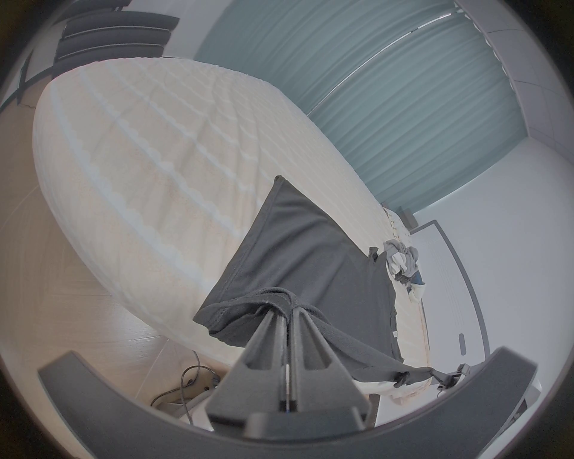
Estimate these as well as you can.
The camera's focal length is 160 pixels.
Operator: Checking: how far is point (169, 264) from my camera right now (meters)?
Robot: 0.129 meters
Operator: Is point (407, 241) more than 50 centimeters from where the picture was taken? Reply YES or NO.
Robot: YES
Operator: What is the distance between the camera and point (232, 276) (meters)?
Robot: 0.166 meters
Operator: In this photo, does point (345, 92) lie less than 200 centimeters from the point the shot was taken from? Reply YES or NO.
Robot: YES
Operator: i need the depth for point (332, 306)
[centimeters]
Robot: 25.7 centimeters
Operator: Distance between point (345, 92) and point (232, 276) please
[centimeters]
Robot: 179.2 centimeters
